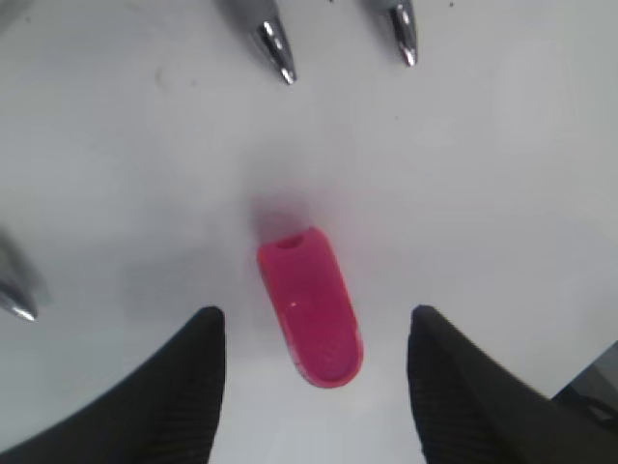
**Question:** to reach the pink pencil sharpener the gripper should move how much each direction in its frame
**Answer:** 0.2 cm to the left, then 1.1 cm up, then 0.1 cm back.

